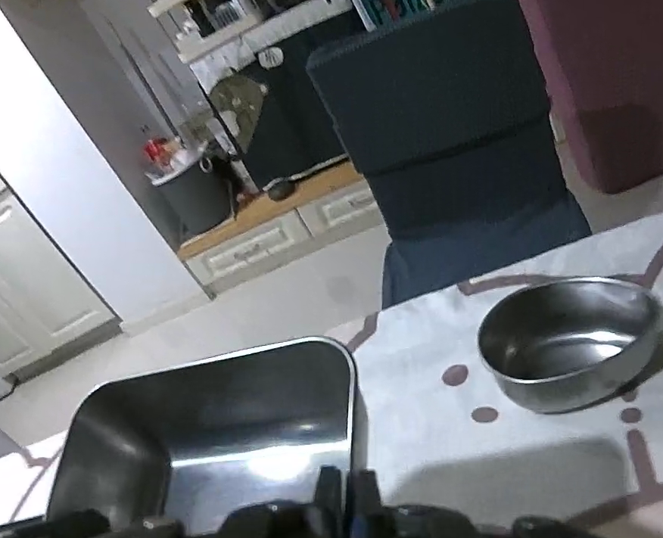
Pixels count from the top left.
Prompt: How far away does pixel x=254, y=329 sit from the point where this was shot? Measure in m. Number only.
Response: 2.00

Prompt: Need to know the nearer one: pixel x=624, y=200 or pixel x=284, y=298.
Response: pixel x=624, y=200

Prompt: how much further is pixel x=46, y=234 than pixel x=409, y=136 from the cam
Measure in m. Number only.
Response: 1.14

